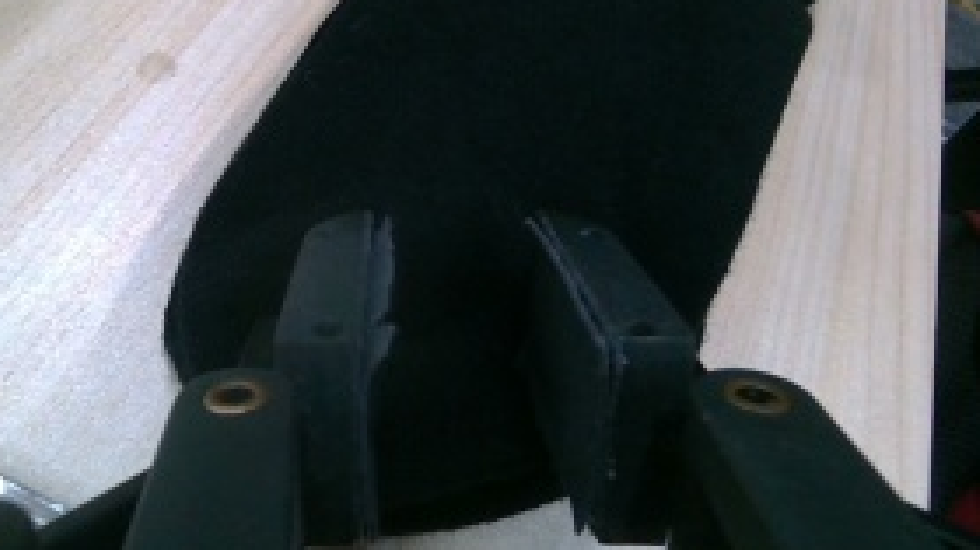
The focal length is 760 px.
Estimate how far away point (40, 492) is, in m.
0.095
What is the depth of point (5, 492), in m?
0.092
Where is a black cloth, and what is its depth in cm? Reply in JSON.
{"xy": [547, 64], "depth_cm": 13.8}
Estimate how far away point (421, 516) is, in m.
0.095
